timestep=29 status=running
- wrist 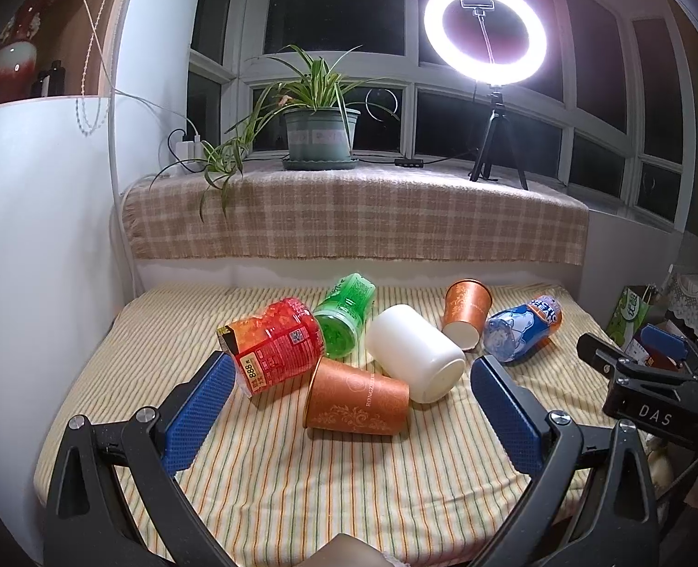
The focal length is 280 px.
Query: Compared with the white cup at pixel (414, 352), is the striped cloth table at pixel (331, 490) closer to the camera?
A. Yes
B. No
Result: A.
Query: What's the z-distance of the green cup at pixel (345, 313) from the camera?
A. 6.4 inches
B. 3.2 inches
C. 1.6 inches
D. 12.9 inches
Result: D.
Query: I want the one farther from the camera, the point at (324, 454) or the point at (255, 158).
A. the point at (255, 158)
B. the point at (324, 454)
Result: A.
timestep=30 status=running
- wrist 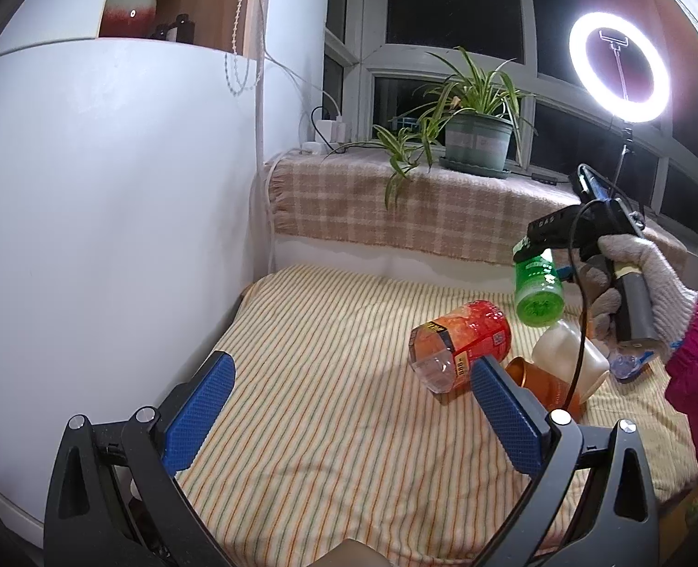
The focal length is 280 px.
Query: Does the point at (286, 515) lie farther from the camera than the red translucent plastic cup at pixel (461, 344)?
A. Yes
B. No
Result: B.
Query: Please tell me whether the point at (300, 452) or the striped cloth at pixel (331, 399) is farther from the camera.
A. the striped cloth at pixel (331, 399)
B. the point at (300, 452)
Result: A.
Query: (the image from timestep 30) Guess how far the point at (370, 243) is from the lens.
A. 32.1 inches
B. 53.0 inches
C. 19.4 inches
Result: C.
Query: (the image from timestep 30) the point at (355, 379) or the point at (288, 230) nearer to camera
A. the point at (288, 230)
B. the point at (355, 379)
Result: B.
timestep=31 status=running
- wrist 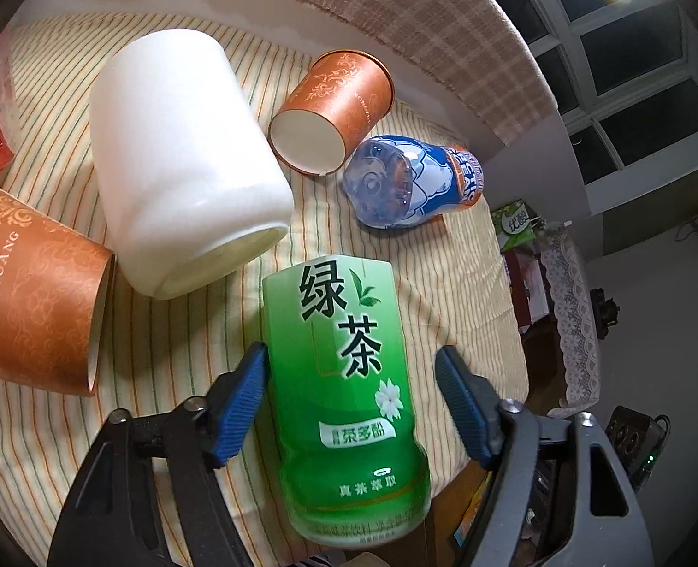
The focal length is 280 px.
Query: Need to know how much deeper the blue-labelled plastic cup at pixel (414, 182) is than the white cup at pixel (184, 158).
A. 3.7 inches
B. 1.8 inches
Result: A.
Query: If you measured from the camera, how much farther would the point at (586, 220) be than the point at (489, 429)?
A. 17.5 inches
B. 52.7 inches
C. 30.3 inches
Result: C.
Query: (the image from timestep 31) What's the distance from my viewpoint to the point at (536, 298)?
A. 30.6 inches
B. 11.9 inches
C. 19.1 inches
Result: A.
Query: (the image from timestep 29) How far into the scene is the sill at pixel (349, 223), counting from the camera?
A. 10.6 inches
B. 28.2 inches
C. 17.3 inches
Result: C.
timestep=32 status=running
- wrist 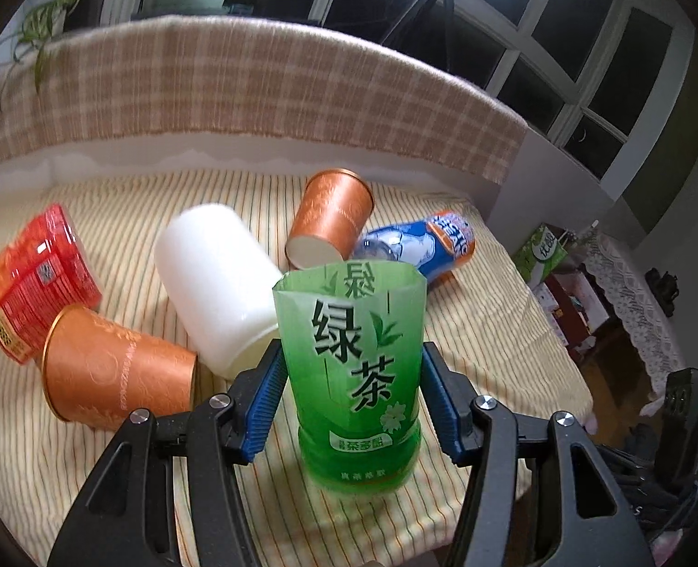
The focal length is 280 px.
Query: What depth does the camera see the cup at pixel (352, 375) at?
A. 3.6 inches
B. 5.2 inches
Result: A.
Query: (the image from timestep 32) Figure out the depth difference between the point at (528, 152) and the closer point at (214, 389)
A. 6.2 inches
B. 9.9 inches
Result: B.
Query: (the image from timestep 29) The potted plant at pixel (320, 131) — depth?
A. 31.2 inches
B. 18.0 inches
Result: B.
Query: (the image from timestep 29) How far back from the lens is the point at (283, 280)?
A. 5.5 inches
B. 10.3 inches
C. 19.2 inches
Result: C.
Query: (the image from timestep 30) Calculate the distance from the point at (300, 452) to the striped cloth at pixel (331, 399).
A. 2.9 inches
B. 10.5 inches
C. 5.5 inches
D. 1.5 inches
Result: A.
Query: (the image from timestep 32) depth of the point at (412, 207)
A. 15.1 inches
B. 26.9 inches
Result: A.
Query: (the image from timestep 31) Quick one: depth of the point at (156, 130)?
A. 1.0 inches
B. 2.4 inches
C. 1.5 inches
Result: B.
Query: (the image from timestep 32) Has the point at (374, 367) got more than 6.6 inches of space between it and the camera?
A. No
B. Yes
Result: A.
